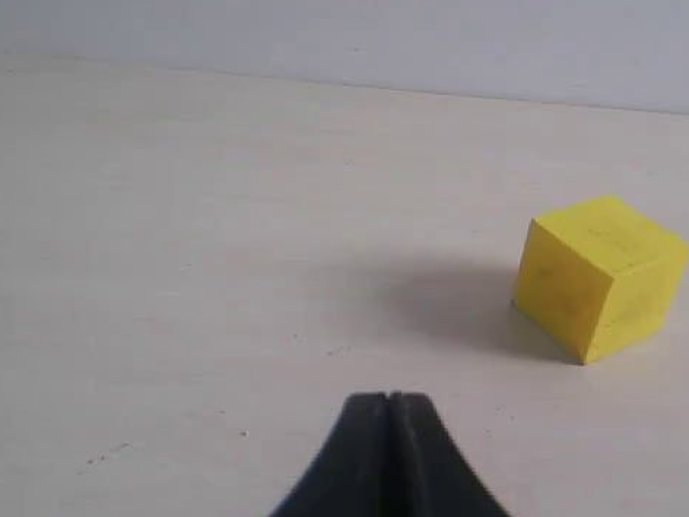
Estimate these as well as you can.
[INFO] the spot at pixel (390, 28) distance from lens: 62.9 cm
[INFO] the spot at pixel (327, 129) depth from viewpoint: 58.7 cm
[INFO] the spot at pixel (372, 197) distance from lens: 50.6 cm
[INFO] sensor-to-spot at pixel (454, 48) distance: 63.5 cm
[INFO] the spot at pixel (63, 329) depth from viewpoint: 38.5 cm
[INFO] depth to the spot at pixel (101, 132): 56.0 cm
